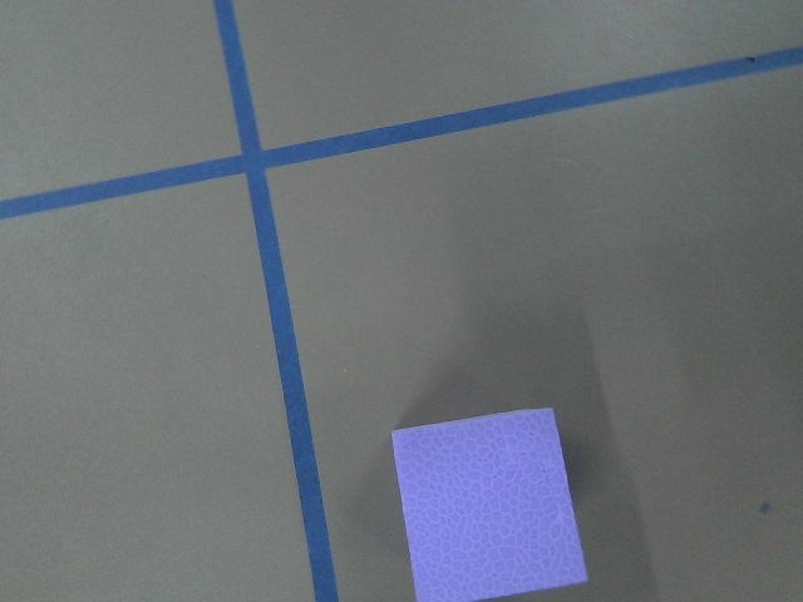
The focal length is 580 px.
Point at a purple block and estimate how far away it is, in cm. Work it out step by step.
Location: (486, 501)
Opposite edges: (405, 520), (569, 493)
Size in the image = √((569 - 405)² + (520 - 493)²) = 166 px
True size ≈ 5.9 cm
Distance = focal length · true size / size in the image = 580 · 5.9 / 166 = 20.6 cm
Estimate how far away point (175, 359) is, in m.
0.28
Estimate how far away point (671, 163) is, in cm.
29.9
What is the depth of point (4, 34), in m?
0.31
